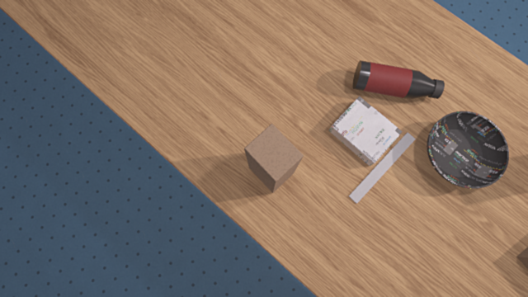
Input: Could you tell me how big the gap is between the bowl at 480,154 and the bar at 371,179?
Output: ~21 mm.
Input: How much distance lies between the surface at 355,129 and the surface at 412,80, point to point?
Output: ~115 mm.
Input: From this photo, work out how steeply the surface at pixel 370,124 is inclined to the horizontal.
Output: ~0 degrees.
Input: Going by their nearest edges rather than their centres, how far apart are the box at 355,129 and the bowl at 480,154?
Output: ~38 mm.
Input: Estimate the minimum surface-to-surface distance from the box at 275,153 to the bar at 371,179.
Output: ~93 mm.
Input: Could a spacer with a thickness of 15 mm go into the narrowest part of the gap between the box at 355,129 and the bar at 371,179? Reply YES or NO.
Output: NO.
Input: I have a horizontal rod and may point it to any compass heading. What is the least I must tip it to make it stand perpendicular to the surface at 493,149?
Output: ~39 degrees.
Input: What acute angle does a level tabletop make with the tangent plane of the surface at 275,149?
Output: ~0 degrees.
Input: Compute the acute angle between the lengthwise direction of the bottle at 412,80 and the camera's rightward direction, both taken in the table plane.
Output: ~11 degrees.
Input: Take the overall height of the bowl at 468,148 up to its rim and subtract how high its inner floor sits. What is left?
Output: ~29 mm.
